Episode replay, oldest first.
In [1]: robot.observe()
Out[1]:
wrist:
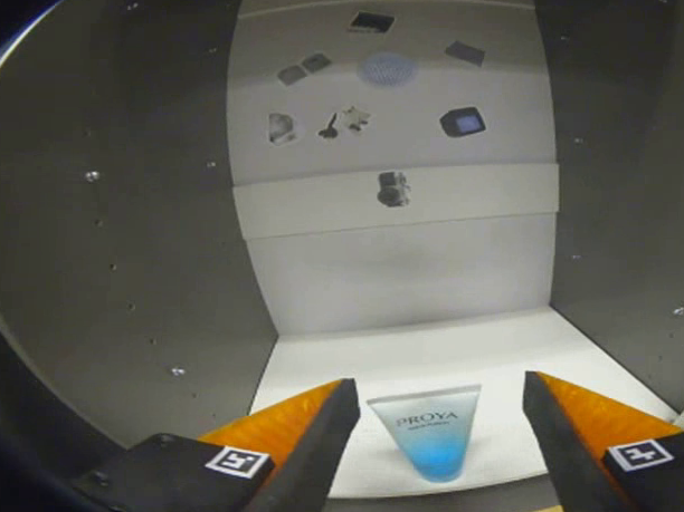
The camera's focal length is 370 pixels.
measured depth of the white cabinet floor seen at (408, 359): 37.2 cm
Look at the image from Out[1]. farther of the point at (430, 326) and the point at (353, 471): The point at (430, 326)
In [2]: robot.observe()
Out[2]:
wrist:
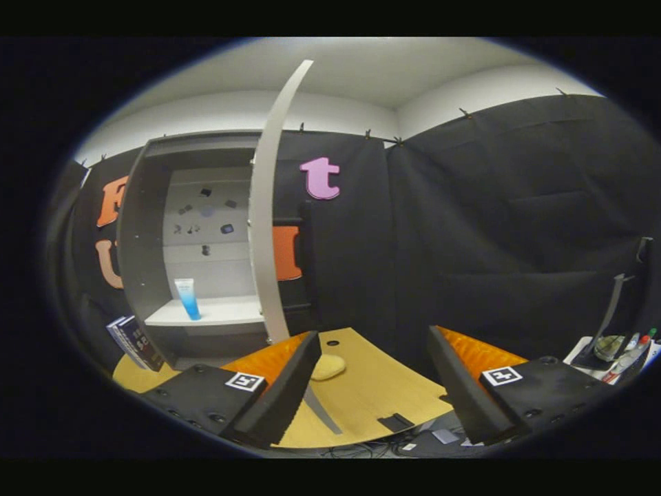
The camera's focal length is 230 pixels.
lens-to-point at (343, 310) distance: 123.0 cm
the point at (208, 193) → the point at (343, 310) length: 96.6 cm
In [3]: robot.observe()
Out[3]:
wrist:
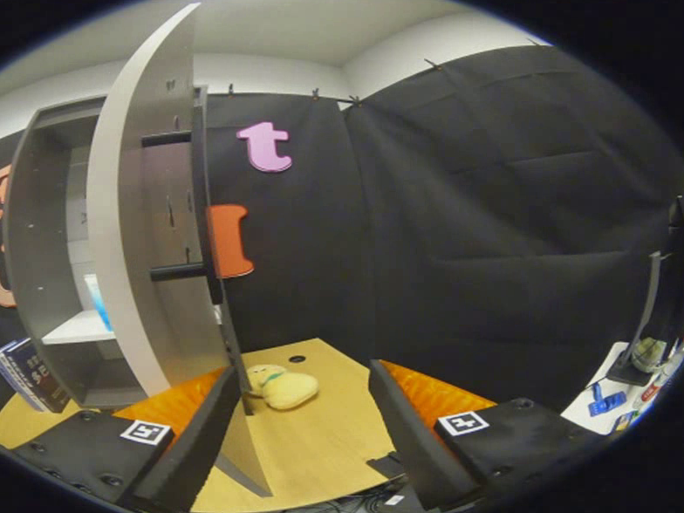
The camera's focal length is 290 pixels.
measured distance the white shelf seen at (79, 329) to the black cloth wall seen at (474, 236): 128.4 cm
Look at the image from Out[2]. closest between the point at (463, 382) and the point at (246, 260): The point at (463, 382)
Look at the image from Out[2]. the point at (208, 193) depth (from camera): 79.8 cm
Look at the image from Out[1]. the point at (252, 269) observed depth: 45.1 cm
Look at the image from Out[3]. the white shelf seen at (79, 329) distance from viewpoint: 40.8 cm
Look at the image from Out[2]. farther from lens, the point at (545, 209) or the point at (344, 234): The point at (344, 234)
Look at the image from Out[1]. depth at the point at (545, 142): 36.7 cm
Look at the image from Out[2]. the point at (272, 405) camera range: 6.6 cm
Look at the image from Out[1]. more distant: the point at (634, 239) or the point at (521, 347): The point at (521, 347)
